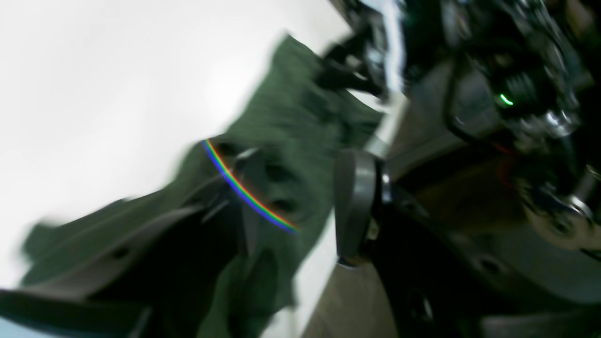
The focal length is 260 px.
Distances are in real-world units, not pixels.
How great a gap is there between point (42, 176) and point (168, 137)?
9.1 cm

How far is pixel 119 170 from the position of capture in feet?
0.681

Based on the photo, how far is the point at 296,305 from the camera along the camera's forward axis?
235 mm

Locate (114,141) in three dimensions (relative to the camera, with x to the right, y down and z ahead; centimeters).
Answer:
(-16.1, -2.5, 21.3)

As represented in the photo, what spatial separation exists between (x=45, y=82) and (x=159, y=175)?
0.372 ft

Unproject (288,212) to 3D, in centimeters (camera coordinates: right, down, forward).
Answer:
(-1.8, 4.3, 26.6)

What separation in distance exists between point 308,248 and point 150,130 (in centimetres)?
18.8

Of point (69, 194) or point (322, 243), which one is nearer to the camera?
point (69, 194)

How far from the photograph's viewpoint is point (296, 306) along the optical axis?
0.771 feet

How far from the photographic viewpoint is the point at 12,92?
0.615ft

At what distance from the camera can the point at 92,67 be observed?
0.733 feet

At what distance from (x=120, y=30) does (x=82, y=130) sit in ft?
0.380

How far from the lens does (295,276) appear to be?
9.61 inches

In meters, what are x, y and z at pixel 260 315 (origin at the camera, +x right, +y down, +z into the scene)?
(-0.039, 0.123, 0.218)

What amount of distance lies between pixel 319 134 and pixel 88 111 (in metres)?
0.231

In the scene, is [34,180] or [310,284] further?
[310,284]

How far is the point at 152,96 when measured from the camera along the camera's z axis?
0.243 meters

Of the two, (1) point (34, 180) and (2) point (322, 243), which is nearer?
(1) point (34, 180)

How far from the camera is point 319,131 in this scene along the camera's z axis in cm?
32.7

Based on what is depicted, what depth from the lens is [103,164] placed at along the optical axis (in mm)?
203

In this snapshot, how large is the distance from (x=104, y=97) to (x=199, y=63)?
0.335 ft
